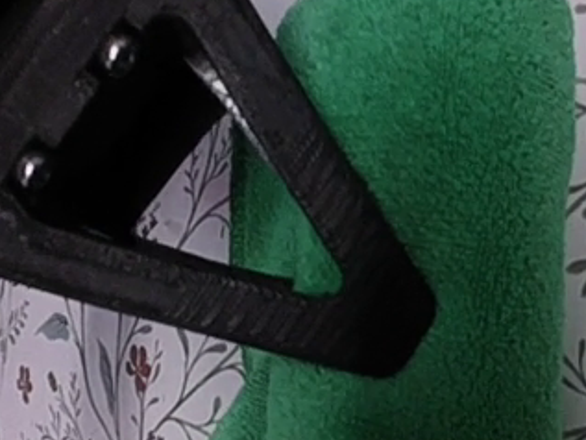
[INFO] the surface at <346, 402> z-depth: 0.098 m
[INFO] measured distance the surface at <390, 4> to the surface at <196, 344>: 0.133 m
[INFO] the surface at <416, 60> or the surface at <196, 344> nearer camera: The surface at <416, 60>
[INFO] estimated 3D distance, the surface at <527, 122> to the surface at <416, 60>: 0.020 m
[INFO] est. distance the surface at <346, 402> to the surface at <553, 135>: 0.055 m
